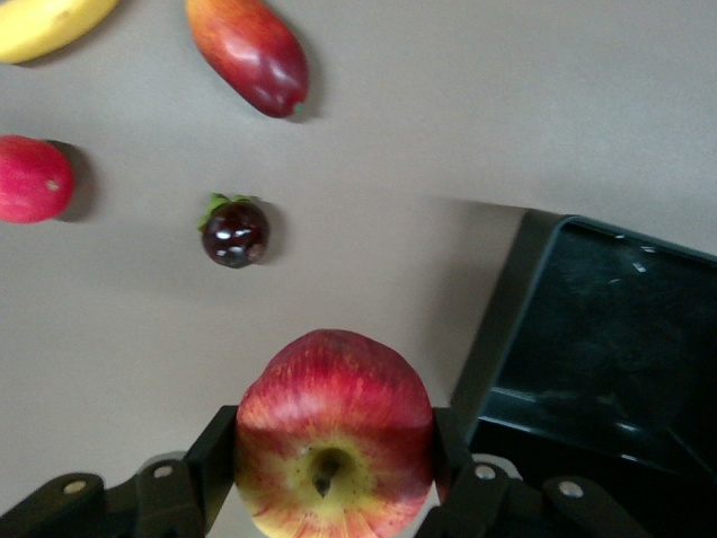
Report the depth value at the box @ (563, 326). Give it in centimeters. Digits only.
42.2
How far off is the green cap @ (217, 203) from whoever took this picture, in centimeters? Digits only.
40.2
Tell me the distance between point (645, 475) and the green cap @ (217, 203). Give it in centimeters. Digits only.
51.1
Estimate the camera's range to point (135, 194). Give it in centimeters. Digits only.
42.2
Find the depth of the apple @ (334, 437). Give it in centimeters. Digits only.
12.6
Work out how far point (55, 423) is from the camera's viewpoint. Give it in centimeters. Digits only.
51.1
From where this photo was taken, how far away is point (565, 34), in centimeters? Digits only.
35.3
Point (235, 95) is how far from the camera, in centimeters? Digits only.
38.9
